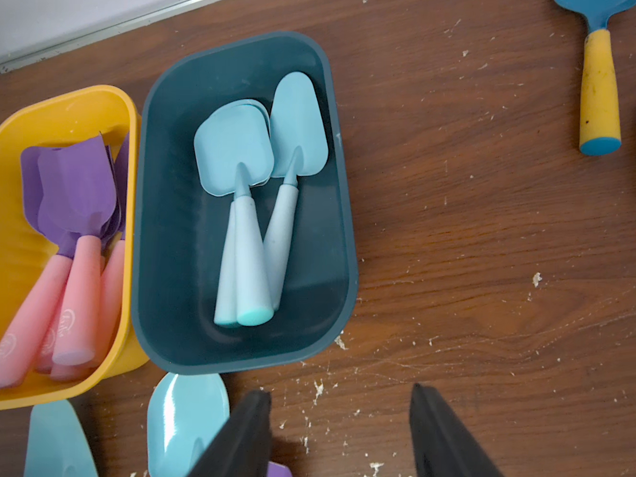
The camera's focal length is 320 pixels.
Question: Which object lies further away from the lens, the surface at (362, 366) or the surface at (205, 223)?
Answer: surface at (205, 223)

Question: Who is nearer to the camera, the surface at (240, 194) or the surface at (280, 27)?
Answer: surface at (240, 194)

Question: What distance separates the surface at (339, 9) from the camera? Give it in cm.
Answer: 35.7

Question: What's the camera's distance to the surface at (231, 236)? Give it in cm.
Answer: 27.6

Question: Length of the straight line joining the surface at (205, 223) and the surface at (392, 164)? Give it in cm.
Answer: 18.5

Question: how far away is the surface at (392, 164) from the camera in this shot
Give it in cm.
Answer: 29.7

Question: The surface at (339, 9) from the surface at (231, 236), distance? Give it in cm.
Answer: 27.2

